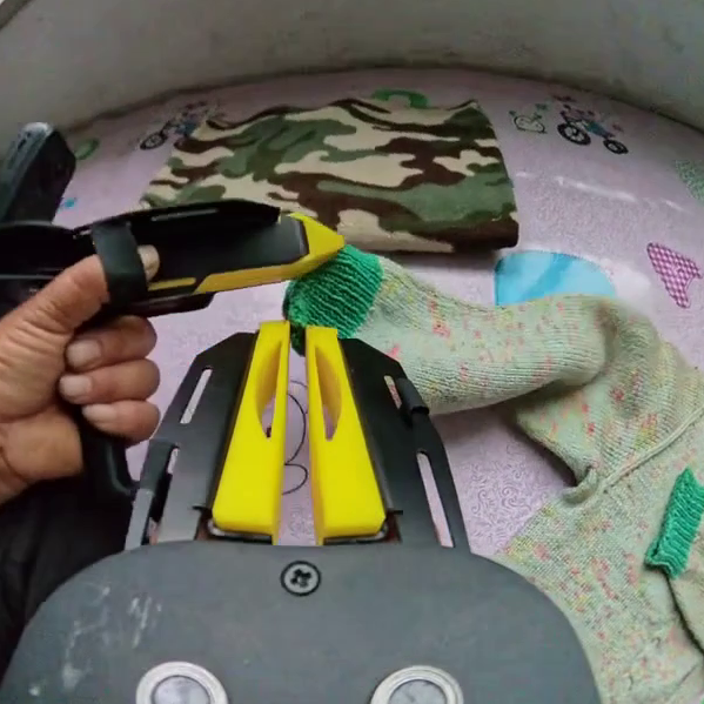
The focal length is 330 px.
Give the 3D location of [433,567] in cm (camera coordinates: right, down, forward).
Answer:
(1.5, 3.7, 5.0)

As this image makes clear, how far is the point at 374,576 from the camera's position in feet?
0.158

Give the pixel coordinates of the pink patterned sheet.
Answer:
(594, 181)

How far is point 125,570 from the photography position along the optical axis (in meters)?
0.040

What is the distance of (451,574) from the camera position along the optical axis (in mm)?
49

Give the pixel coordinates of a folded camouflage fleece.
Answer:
(347, 168)

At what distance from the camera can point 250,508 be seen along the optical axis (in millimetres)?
61

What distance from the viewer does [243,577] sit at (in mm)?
45

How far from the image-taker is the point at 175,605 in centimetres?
3.8

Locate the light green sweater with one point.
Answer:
(605, 440)

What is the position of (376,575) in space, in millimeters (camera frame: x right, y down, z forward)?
(5, 37, 48)

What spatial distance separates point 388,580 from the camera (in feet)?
0.157

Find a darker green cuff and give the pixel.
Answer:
[341,287]

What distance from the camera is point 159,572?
0.041m
